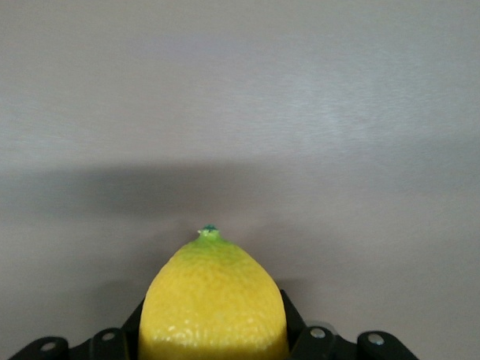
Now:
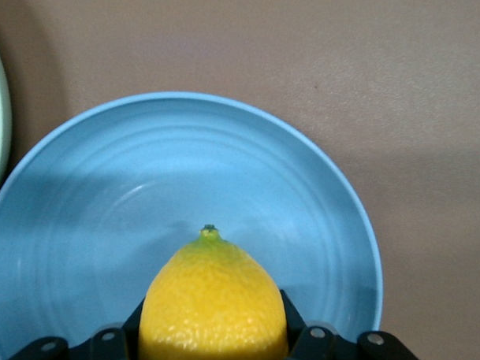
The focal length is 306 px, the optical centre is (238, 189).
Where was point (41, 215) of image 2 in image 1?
out of view
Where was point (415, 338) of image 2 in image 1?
out of view
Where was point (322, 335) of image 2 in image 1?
on the gripper
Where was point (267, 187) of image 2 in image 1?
out of view
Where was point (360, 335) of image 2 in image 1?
on the gripper
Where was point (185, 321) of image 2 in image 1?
moved
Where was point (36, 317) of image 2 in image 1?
out of view
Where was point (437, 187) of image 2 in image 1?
out of view
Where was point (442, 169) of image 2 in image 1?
out of view
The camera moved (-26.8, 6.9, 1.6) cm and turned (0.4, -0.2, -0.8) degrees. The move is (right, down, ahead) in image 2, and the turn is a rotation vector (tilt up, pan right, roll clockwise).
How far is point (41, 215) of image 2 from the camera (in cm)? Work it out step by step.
Same point in image 1: out of view, so can't triangulate
Depth by eye ≈ 15.3 cm
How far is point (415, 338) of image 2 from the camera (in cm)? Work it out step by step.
Same point in image 1: out of view, so can't triangulate
Depth by eye ≈ 17.9 cm
